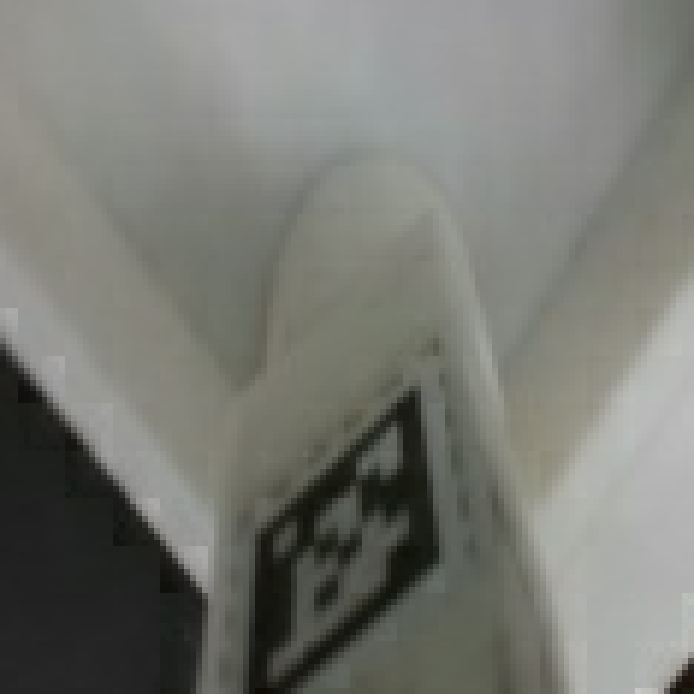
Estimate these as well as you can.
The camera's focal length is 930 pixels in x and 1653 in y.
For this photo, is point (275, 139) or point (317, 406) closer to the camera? Closer: point (317, 406)
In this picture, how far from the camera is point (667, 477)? Its depth is about 12.8 cm.
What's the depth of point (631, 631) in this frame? Roughly 13.4 cm from the viewpoint.
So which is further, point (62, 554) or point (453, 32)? My answer is point (62, 554).
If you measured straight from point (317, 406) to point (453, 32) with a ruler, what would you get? About 4.5 cm, straight-line.
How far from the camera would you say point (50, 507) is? It's roughly 15.8 cm from the lens.
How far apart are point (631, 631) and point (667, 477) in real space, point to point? About 1.5 cm, straight-line.
